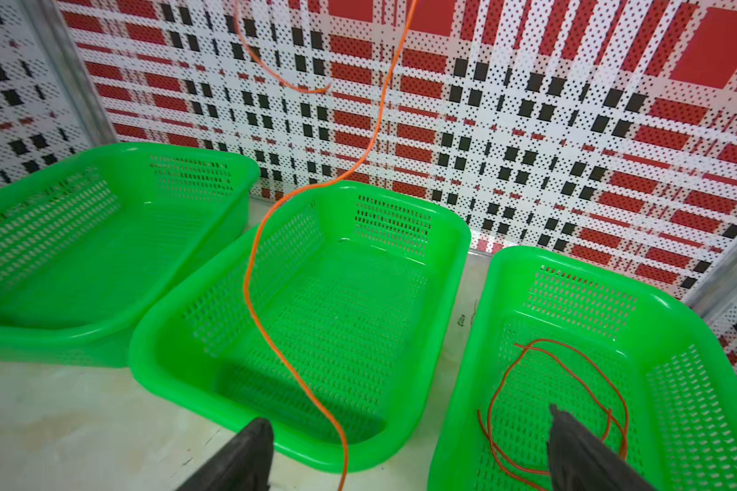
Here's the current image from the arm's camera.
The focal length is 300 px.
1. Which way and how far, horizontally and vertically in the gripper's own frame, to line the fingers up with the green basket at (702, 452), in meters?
right: 0.287 m / down: 0.196 m
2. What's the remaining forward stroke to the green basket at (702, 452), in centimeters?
13.1 cm
